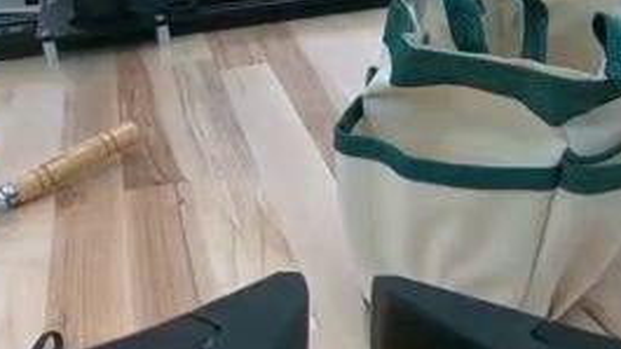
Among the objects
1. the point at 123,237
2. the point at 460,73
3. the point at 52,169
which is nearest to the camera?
the point at 460,73

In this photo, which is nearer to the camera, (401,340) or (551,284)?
(401,340)

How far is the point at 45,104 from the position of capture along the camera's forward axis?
0.606 metres

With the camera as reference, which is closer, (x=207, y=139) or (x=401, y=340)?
(x=401, y=340)

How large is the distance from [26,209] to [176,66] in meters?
0.233

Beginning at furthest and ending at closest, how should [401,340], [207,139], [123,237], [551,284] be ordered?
1. [207,139]
2. [123,237]
3. [551,284]
4. [401,340]

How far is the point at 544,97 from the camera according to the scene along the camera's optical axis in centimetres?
27.0

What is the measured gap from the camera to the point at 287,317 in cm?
8.4

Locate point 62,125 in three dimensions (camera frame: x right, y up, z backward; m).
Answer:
(-0.190, 0.038, -0.570)

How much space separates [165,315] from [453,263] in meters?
0.149

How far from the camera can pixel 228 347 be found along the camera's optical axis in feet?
0.233

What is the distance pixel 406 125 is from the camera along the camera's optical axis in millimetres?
294

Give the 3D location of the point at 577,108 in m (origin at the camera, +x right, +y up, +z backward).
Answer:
(0.093, 0.023, -0.272)

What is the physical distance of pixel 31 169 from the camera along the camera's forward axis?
50.0 centimetres

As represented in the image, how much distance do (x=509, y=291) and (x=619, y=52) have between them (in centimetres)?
10.5

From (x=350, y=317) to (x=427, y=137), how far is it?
0.115 m

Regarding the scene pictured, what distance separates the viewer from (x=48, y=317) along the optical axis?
1.234 ft

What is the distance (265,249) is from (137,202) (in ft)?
0.324

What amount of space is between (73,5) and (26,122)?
19.1 cm

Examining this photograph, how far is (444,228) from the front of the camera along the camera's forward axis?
0.303 metres

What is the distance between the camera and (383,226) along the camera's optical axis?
0.319 meters

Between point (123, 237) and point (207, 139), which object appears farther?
point (207, 139)

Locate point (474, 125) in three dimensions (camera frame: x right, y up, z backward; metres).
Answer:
(0.060, 0.018, -0.284)
